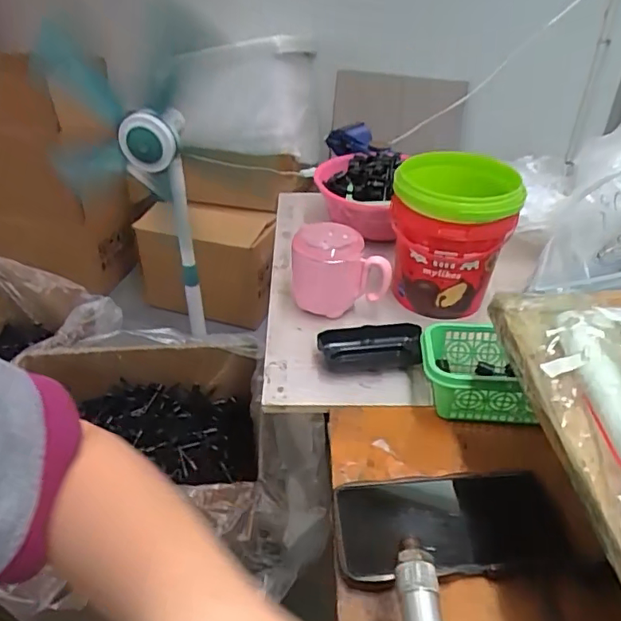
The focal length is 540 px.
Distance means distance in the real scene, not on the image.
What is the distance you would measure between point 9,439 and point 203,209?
1.645 m

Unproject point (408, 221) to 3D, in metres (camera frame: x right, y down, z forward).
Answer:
(0.103, -0.093, 0.568)

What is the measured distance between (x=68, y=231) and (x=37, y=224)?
0.387 feet

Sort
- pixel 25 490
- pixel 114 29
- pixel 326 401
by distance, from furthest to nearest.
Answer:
pixel 114 29 → pixel 326 401 → pixel 25 490

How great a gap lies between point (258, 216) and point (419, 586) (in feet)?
4.925

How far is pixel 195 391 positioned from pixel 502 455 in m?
0.680

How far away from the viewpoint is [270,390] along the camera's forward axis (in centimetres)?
52.7

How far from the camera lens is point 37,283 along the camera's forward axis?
120.8 centimetres

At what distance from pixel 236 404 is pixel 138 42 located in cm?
69.3

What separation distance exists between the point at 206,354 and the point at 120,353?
160 mm

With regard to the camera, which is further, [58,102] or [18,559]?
[58,102]

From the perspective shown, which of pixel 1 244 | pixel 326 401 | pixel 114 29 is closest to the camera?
pixel 326 401

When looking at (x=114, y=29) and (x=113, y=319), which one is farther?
(x=113, y=319)

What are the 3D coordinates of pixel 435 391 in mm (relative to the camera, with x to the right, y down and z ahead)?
(110, 71, 475)

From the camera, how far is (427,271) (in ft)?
1.941

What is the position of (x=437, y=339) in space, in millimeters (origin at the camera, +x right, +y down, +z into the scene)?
(123, 28, 527)

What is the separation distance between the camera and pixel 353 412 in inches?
19.87

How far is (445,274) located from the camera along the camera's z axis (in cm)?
58.7

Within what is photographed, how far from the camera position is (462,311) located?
61.7 centimetres

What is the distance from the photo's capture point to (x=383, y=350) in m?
0.574

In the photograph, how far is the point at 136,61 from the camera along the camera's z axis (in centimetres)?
101.6

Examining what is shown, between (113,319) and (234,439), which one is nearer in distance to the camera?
(234,439)

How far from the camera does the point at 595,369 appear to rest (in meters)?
0.334
